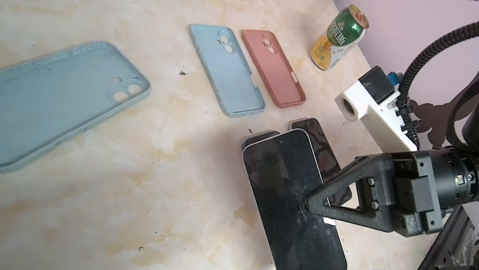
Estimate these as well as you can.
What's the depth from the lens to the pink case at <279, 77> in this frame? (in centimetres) 41.7
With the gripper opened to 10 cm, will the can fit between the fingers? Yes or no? Yes
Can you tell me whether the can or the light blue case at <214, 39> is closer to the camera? light blue case
